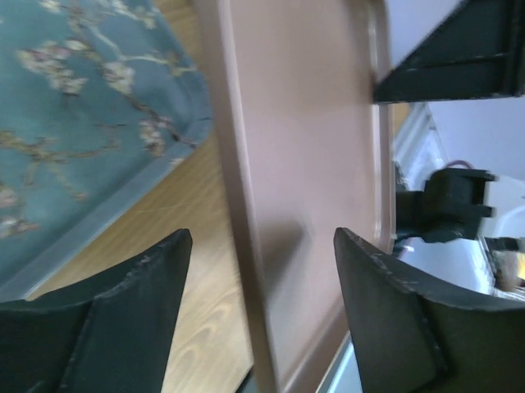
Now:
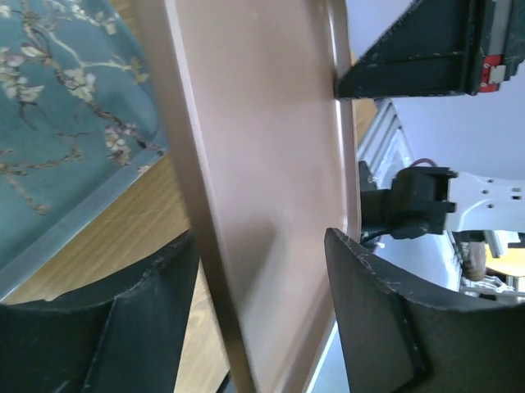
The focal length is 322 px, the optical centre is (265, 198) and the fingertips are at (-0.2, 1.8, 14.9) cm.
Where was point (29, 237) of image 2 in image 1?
[68, 224]
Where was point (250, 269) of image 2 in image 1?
[276, 266]
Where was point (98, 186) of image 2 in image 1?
[133, 176]
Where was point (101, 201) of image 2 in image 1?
[135, 191]
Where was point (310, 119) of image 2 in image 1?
[347, 123]
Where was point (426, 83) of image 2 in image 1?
[466, 86]
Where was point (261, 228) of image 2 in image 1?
[289, 227]
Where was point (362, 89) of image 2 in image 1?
[401, 93]
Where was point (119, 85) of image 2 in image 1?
[155, 79]
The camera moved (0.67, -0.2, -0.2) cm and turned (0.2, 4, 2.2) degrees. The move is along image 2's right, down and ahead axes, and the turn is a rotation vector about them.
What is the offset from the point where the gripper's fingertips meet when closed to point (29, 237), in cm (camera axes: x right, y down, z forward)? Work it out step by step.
Same point in image 1: (68, 224)
Lens distortion: small
Corrected for the turn = (68, 224) rotated by (-0.2, -4, -2.2) degrees = (37, 235)
Disparity in x = 37 − 29 = 8 px, too small to triangulate
Depth by eye ≈ 21.4 cm
Right of the camera ≈ -15.9 cm
Down from the camera ≈ 2.6 cm
From the fingertips = (right, down, depth) − fingertips = (-15.9, 2.6, 21.4) − (-0.2, 1.8, 14.9) = (-15.7, 0.8, 6.5) cm
Would closing now pinch that exact spot? no
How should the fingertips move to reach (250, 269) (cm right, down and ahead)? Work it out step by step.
Same point in image 1: (276, 266)
Lens distortion: small
Corrected for the turn = (276, 266) rotated by (-0.2, -4, -2.2) degrees = (256, 267)
Disparity in x = 256 − 250 = 6 px, too small to triangulate
Depth by eye ≈ 13.1 cm
Right of the camera = (x − centre x) × depth ÷ focal length = (250 − 265) × 13.1 ÷ 322 = -0.6 cm
Down from the camera = (y − centre y) × depth ÷ focal length = (269 − 198) × 13.1 ÷ 322 = 2.9 cm
From the fingertips = (right, down, depth) − fingertips = (-0.6, 2.9, 13.1) − (-0.2, 1.8, 14.9) = (-0.4, 1.1, -1.8) cm
Would closing now pinch that exact spot? yes
